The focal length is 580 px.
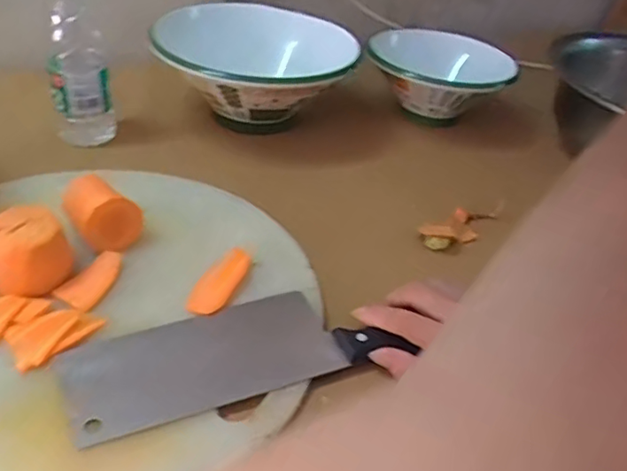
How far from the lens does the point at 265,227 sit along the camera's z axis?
1.702ft

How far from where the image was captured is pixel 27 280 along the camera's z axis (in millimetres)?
414

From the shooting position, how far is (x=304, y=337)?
43.2 centimetres

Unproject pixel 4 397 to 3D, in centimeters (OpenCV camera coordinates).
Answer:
(-18.8, 9.9, 35.5)

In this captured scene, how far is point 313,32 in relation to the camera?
71.0cm

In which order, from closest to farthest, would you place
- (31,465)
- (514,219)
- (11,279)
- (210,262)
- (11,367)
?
1. (31,465)
2. (11,367)
3. (11,279)
4. (210,262)
5. (514,219)

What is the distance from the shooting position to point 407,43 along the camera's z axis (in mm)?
822

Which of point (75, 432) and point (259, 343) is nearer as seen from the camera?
point (75, 432)

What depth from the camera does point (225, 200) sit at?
548 millimetres

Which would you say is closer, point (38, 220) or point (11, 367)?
point (11, 367)

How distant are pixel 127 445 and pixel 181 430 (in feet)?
0.102

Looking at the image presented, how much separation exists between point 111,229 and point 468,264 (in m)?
0.324

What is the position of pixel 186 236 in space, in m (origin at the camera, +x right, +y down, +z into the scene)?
(-0.110, 0.001, 0.503)

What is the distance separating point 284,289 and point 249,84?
22.2cm

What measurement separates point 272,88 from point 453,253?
0.787 feet

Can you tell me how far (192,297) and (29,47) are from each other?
0.434 m

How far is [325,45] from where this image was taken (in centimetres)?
70.1

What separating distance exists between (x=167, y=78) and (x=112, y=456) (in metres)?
0.555

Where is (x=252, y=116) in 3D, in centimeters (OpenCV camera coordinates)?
(-6.8, -13.4, 65.3)

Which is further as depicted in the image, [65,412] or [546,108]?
[546,108]

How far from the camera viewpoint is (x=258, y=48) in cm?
73.1

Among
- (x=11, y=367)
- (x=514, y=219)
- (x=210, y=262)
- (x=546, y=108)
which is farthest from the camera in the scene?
(x=546, y=108)

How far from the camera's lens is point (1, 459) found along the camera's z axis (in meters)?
0.329
